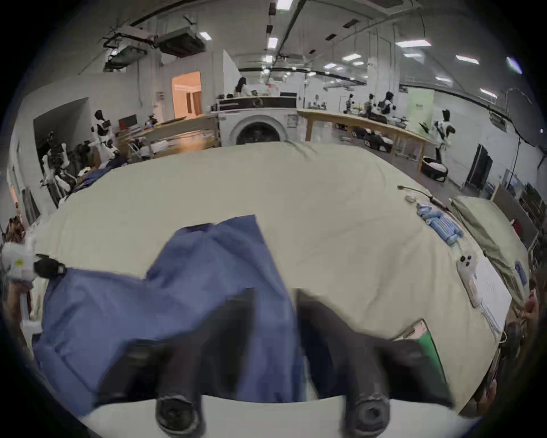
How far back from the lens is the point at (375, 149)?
124.9 in
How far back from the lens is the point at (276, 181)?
17.1 in
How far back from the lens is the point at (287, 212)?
12.9 in
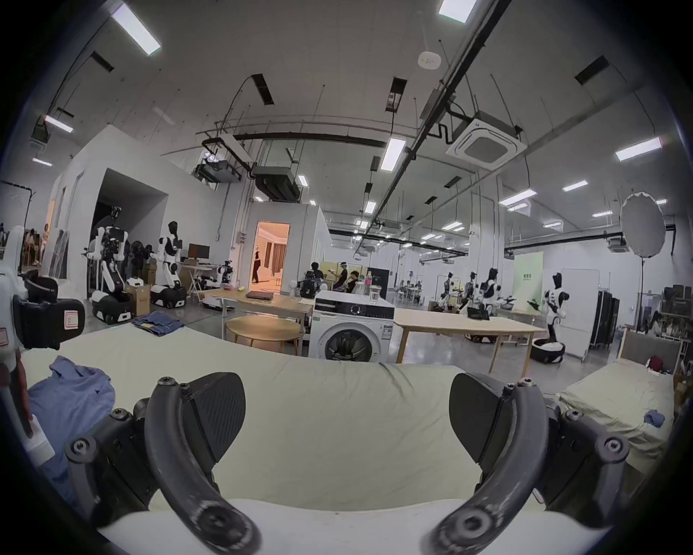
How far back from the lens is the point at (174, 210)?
146.2 in
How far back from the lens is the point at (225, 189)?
211.7 in
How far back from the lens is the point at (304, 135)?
134.5 in
